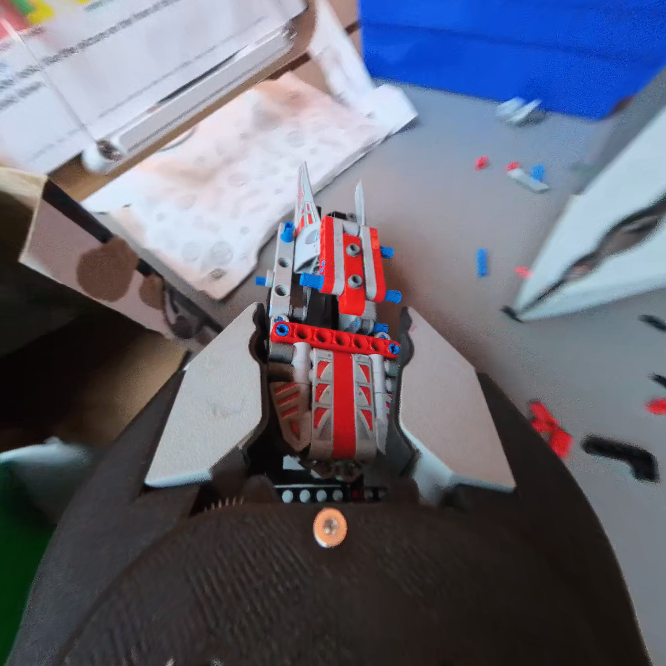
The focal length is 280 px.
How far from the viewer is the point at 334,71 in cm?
32.7

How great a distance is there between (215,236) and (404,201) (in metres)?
0.171

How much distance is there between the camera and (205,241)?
237 mm

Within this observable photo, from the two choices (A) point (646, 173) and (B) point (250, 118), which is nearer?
(A) point (646, 173)

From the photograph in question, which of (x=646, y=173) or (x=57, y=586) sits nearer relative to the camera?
(x=57, y=586)

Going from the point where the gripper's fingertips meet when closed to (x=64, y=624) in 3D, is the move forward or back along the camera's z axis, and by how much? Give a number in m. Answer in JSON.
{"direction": "back", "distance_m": 0.110}

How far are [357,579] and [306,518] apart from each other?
0.48 inches

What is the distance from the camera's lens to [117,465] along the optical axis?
2.50 inches

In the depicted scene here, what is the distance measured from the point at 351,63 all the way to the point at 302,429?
420mm

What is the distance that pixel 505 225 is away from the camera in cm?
23.4

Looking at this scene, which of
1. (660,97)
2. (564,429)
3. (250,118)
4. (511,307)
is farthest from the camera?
(250,118)

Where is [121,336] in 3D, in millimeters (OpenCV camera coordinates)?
(-161, 3, 213)

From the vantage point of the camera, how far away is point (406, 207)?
252 mm

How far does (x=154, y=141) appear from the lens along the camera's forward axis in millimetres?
212

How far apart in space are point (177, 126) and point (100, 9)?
69 millimetres

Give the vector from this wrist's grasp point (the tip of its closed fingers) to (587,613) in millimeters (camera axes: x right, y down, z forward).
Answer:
(40, 59, -109)

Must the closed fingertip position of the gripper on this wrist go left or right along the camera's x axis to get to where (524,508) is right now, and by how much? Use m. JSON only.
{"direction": "right", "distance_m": 0.039}

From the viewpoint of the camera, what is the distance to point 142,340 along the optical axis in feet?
0.690

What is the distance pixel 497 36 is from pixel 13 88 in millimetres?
381

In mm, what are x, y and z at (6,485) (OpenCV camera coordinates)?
(-194, 91, 166)

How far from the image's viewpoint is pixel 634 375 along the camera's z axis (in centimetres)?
17.7

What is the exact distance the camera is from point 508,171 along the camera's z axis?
0.842ft

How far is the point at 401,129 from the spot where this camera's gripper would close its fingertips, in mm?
260

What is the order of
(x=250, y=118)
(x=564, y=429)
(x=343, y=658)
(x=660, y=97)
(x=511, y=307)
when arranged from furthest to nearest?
(x=250, y=118) > (x=511, y=307) > (x=564, y=429) > (x=660, y=97) > (x=343, y=658)

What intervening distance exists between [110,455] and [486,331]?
0.687 ft

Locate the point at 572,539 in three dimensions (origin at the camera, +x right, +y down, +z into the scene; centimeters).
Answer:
(4.4, 3.8, 5.2)

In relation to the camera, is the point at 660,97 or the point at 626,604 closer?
the point at 626,604
